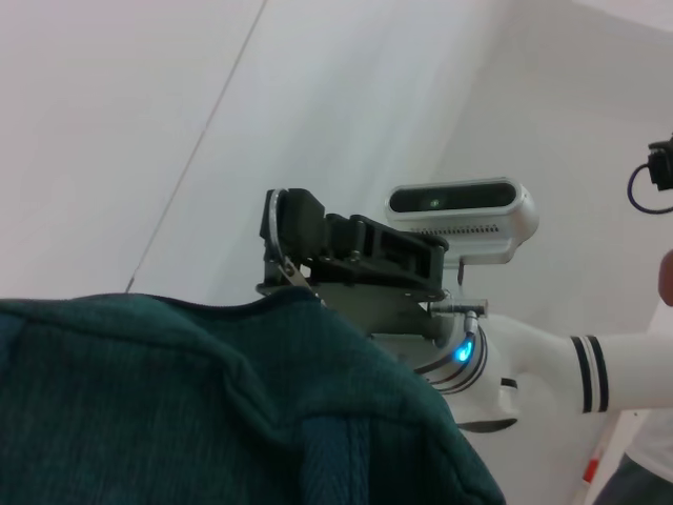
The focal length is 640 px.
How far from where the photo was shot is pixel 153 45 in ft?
1.99

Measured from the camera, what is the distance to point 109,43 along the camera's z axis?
0.56 metres

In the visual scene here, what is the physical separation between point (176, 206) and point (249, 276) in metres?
0.28

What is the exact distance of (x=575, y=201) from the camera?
70.18 inches

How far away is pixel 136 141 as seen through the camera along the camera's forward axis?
644 millimetres

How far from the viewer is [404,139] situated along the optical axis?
57.04 inches

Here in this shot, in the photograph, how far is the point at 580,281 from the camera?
1.77 m

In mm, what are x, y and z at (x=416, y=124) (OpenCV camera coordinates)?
(202, -305, 1487)

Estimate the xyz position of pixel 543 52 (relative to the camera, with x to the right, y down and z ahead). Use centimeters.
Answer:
(59.0, -56.5, 178.9)

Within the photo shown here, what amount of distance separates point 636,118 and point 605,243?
343mm

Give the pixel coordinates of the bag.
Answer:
(211, 400)

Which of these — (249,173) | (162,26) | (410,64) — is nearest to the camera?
(162,26)

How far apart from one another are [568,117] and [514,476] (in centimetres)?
98.7

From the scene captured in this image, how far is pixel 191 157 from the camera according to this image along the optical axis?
74.0 cm

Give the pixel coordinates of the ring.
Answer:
(271, 225)

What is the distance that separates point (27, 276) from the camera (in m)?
0.59

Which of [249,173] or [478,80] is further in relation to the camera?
[478,80]

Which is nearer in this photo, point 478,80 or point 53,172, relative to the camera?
point 53,172

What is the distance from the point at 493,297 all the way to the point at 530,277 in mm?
115
